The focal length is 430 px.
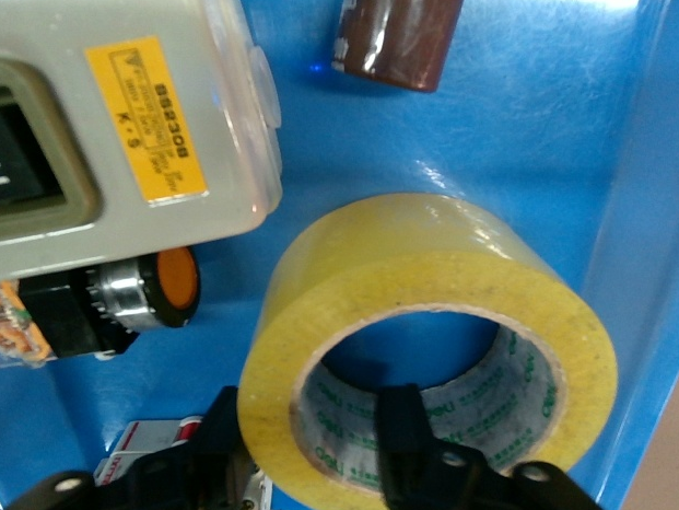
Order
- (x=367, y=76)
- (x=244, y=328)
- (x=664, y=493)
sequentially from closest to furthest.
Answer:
1. (x=367, y=76)
2. (x=244, y=328)
3. (x=664, y=493)

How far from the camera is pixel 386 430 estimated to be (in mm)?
116

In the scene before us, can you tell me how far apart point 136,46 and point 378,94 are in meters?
0.07

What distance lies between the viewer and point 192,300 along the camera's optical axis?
144mm

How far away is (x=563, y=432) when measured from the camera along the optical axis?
12.3cm

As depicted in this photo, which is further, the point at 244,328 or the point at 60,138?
the point at 244,328

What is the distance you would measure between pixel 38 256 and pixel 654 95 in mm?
176

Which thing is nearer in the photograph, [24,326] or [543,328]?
[543,328]

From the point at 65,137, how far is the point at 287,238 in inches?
3.05

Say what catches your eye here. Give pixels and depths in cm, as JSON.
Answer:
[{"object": "orange button", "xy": [177, 278], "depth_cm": 13.5}, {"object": "small brown block", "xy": [391, 39], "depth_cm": 10.2}, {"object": "tape", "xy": [431, 319], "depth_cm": 16.8}]

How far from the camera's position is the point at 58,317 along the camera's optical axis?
0.418ft

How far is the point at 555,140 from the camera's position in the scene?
13.8cm

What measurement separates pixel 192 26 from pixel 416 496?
10.4cm

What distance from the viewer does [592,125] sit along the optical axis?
0.446 ft

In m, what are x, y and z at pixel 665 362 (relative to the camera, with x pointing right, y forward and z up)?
(0.113, 0.144, -0.037)

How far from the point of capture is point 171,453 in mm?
106

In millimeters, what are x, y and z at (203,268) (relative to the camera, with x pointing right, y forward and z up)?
(-50, 156, -5)

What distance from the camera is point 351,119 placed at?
134 mm
